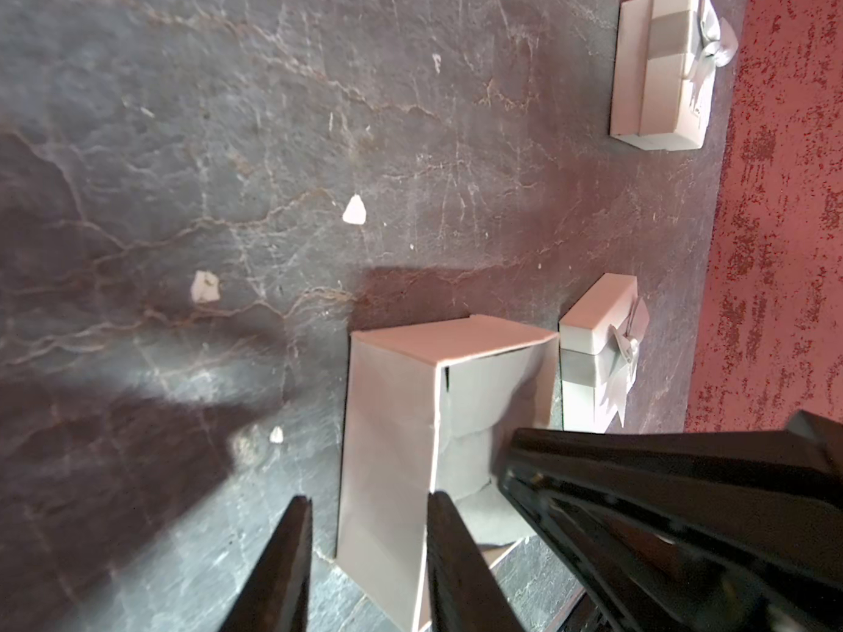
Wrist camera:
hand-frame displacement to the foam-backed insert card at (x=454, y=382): Right 2.4cm / up 1.0cm / forward 3.2cm
